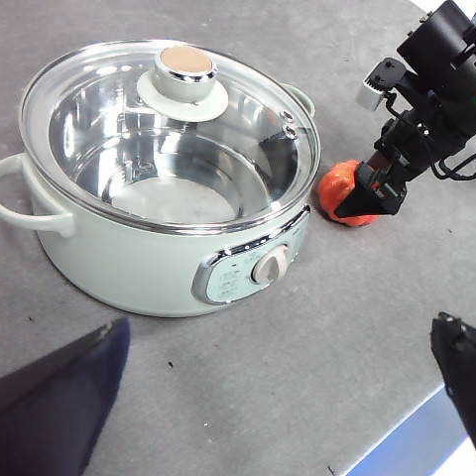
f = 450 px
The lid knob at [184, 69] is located 25.9 cm from the end effector's fingertips.
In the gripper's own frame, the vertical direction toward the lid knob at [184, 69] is up.
